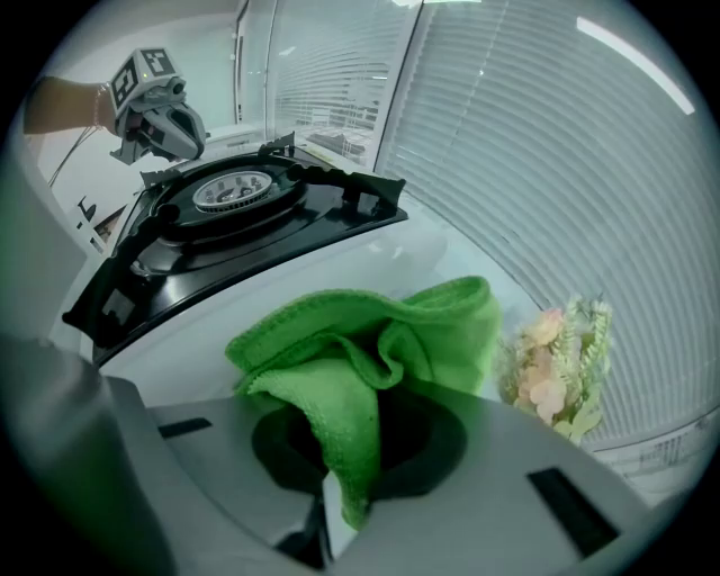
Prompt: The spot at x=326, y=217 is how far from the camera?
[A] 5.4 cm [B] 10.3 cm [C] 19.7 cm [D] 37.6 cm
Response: B

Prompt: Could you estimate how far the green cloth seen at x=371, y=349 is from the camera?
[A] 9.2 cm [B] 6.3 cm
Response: A

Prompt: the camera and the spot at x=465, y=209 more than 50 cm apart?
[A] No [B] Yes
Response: A

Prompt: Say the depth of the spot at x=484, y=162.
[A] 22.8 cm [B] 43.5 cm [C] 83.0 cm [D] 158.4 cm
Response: A

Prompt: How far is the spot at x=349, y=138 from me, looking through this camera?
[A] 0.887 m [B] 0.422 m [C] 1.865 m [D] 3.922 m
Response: B

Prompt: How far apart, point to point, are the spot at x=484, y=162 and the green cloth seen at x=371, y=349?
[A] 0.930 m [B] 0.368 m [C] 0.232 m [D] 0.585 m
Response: B

